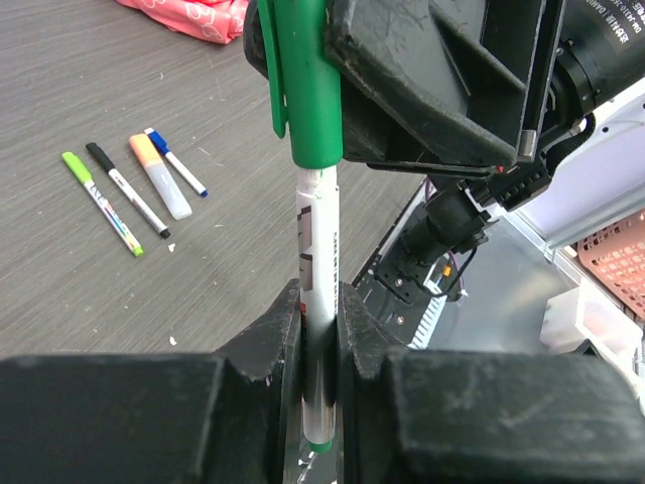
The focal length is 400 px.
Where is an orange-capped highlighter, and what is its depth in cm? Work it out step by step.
Location: (148, 156)
Opposite edges: (135, 135), (185, 217)
Size in the image = sqrt((185 - 135)^2 + (217 - 135)^2) = 96 px
Real size: about 11.8 cm
Distance from the camera = focal length * real size / size in the image = 400 * 11.8 / 96 = 49.2 cm
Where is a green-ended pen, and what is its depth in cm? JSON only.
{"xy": [71, 158], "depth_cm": 42.7}
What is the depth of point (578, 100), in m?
0.185
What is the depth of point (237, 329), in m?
0.434
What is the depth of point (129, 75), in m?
0.528
